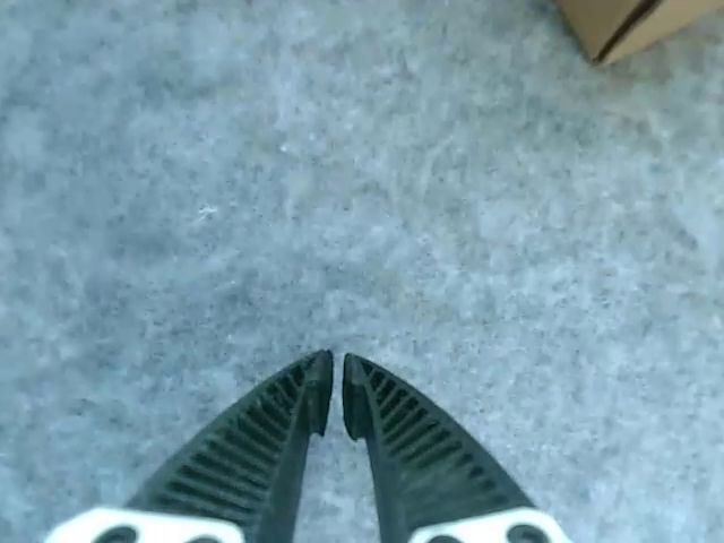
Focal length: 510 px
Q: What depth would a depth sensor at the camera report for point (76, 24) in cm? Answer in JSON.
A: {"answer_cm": 15}
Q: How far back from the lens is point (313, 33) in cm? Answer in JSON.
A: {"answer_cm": 15}
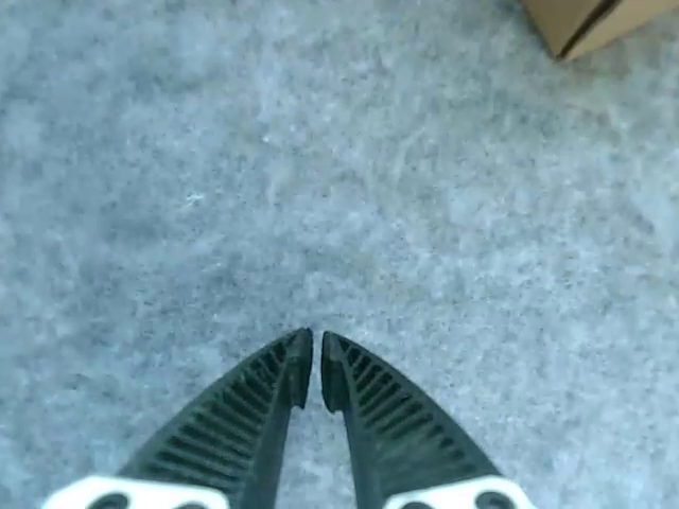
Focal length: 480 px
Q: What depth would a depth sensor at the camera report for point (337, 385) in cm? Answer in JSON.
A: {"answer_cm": 11}
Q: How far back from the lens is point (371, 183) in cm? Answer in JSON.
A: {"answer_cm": 14}
